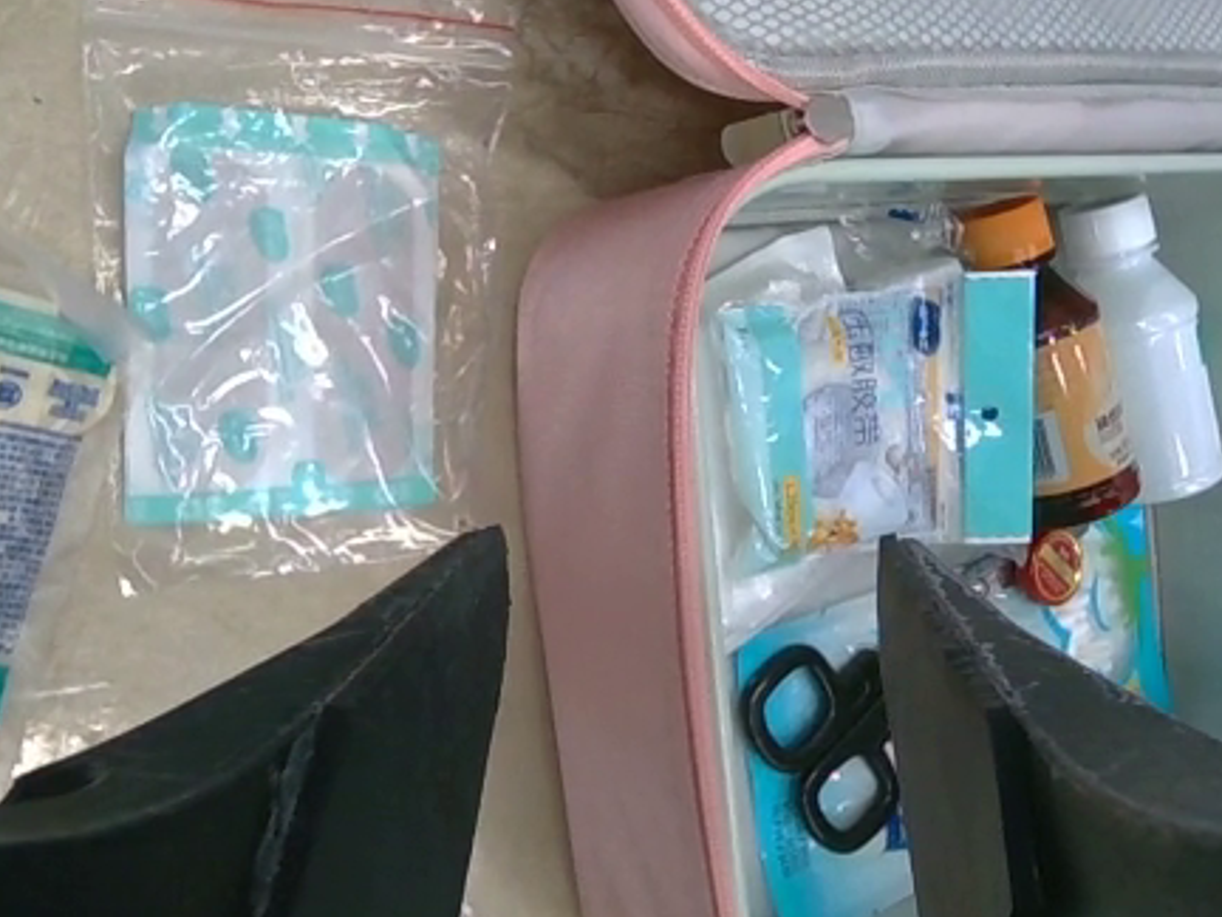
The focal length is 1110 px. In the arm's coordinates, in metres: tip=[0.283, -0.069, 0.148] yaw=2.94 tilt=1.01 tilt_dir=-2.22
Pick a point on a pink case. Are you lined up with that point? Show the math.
Pink case: pixel (609, 307)
Going straight down, the gripper lands at: (387, 485)
Offset right in the picture ≈ 0.029 m
Offset up in the picture ≈ 0.040 m
Picture right, in the arm's axes = (cos(yaw), sin(yaw)) = (cos(2.94), sin(2.94)) = (-0.980, 0.200)
Picture up, in the arm's axes = (-sin(yaw), cos(yaw)) = (-0.200, -0.980)
Move = offset right × picture right + offset up × picture up = 0.029 × (-0.980, 0.200) + 0.040 × (-0.200, -0.980) = (-0.036, -0.033) m
New position = tip + move = (0.283, -0.069) + (-0.036, -0.033) = (0.247, -0.102) m
Length of the move = √((-0.036)² + (-0.033)²) = 0.049 m
Lined up (within 0.02 m)? 0.049 ≥ 0.02, so no
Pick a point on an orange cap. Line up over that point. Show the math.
Orange cap: pixel (1011, 233)
Going straight down, the gripper lands at: (387, 485)
Offset right in the picture ≈ 0.170 m
Offset up in the picture ≈ 0.069 m
Picture right, in the arm's axes = (cos(yaw), sin(yaw)) = (cos(2.94), sin(2.94)) = (-0.980, 0.200)
Picture up, in the arm's axes = (-sin(yaw), cos(yaw)) = (-0.200, -0.980)
Move = offset right × picture right + offset up × picture up = 0.170 × (-0.980, 0.200) + 0.069 × (-0.200, -0.980) = (-0.180, -0.034) m
New position = tip + move = (0.283, -0.069) + (-0.180, -0.034) = (0.103, -0.103) m
Length of the move = √((-0.180)² + (-0.034)²) = 0.183 m
Lined up already (within 0.02 m)? 0.183 ≥ 0.02, so no
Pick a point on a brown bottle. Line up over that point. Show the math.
Brown bottle: pixel (1087, 476)
Going straight down, the gripper lands at: (387, 485)
Offset right in the picture ≈ 0.195 m
Offset up in the picture ≈ -0.003 m
Picture right, in the arm's axes = (cos(yaw), sin(yaw)) = (cos(2.94), sin(2.94)) = (-0.980, 0.200)
Picture up, in the arm's axes = (-sin(yaw), cos(yaw)) = (-0.200, -0.980)
Move = offset right × picture right + offset up × picture up = 0.195 × (-0.980, 0.200) + (-0.003) × (-0.200, -0.980) = (-0.191, 0.042) m
New position = tip + move = (0.283, -0.069) + (-0.191, 0.042) = (0.092, -0.027) m
Length of the move = √((-0.191)² + 0.042²) = 0.196 m
Lined up already (within 0.02 m)? 0.196 ≥ 0.02, so no
